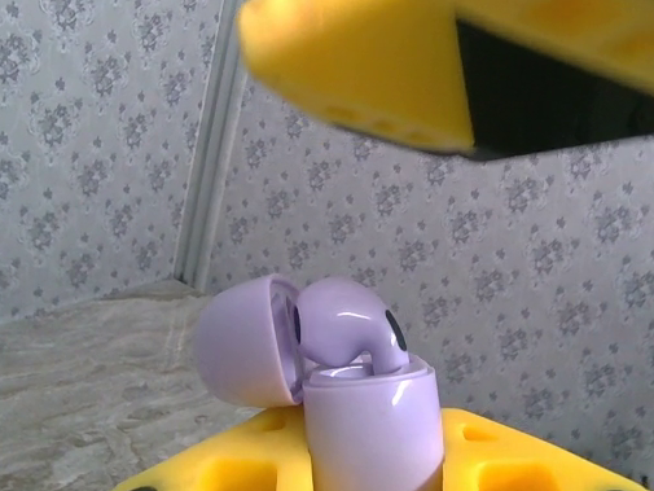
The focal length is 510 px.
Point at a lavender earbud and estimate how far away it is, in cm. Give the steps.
Location: (343, 320)
Edge pixels: (293, 315), (400, 332)
Size in pixels = sqrt((400 - 293)^2 + (332 - 315)^2) = 108 px
True size: about 1.6 cm
Distance from the camera = focal length * true size / size in pixels = 510 * 1.6 / 108 = 7.6 cm
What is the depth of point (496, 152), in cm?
15.0
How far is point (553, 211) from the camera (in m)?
0.65
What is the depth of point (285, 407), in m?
0.08
